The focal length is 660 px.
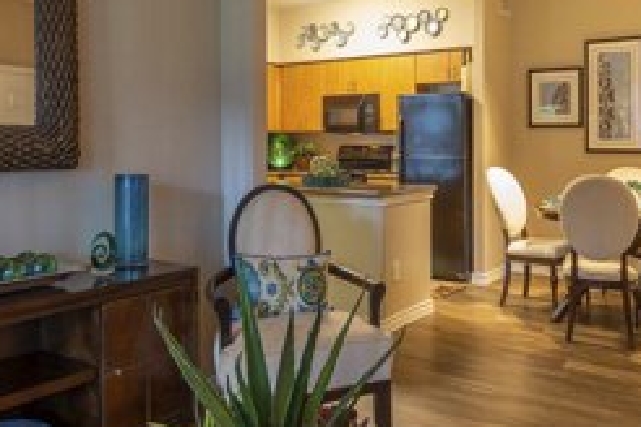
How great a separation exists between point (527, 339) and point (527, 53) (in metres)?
2.83

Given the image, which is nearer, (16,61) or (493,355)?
(16,61)

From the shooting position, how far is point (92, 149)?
8.74 ft

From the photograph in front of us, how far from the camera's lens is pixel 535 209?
224 inches

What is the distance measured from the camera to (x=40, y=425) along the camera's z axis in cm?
230

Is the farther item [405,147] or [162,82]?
[405,147]

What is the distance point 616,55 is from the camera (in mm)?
5147

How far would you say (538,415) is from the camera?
2.88 metres

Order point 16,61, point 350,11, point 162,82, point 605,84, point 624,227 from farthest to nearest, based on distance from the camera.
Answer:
point 350,11, point 605,84, point 624,227, point 162,82, point 16,61

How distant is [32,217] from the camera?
2.49 m

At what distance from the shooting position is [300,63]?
22.3ft

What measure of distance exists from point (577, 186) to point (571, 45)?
2129mm

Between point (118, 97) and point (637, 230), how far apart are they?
9.54ft

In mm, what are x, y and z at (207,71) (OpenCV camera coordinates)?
(-508, -667, 3093)

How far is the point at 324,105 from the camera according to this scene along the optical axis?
6571 millimetres

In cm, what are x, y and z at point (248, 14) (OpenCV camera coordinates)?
(-32, -93, 307)

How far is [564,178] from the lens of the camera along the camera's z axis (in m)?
5.50

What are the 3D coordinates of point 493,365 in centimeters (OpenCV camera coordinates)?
(95, 82, 354)

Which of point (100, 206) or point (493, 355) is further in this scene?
point (493, 355)

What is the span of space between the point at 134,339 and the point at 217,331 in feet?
1.96

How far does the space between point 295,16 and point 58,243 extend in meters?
4.85

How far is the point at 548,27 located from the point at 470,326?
2.85m

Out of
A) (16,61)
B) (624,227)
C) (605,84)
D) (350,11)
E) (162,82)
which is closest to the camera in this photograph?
(16,61)
